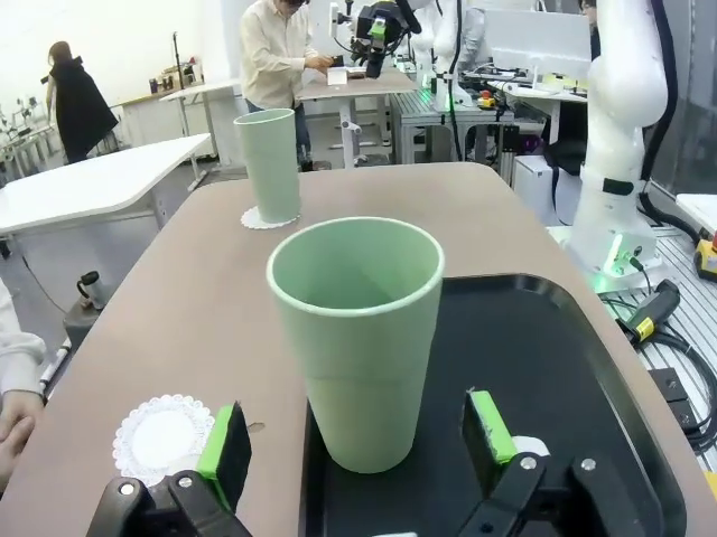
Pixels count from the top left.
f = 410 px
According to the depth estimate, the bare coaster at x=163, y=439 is 29.2 centimeters from the camera.
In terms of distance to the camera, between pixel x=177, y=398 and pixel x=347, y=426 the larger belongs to pixel x=177, y=398.
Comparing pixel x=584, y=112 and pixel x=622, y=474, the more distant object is pixel x=584, y=112.
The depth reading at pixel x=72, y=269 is 240.3 centimeters.
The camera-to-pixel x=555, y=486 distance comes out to 9.1 centimeters.
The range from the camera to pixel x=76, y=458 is 26.9 centimeters.
